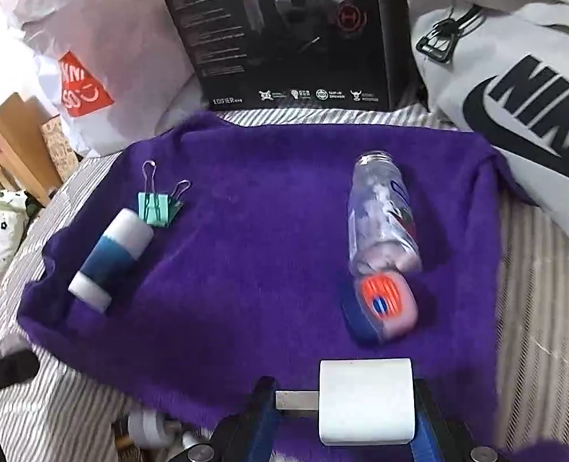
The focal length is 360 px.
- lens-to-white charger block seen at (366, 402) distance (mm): 91
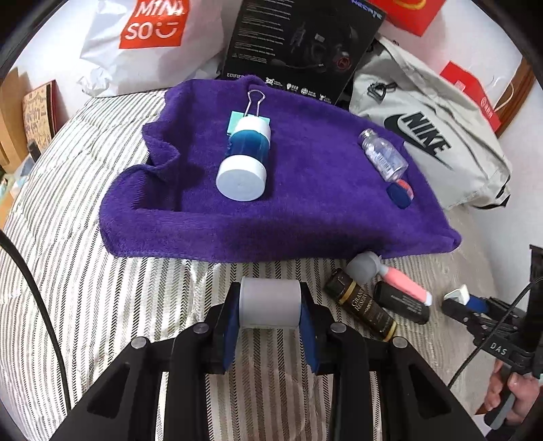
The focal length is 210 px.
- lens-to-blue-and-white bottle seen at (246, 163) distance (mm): 133
